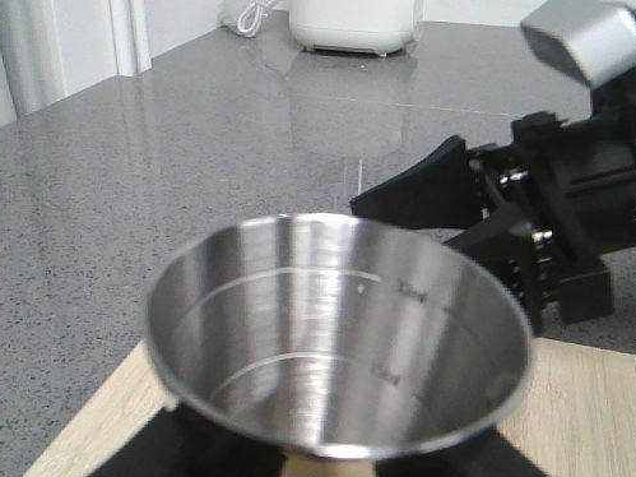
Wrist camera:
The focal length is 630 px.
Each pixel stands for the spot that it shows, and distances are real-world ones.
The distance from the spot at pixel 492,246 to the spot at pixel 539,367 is 11.4 cm.
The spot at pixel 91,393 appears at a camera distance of 33.2 cm.
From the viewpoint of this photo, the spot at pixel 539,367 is 33.0 cm away.
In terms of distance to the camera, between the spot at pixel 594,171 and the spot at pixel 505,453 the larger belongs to the spot at pixel 594,171.
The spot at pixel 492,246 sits 24.7 cm from the camera.
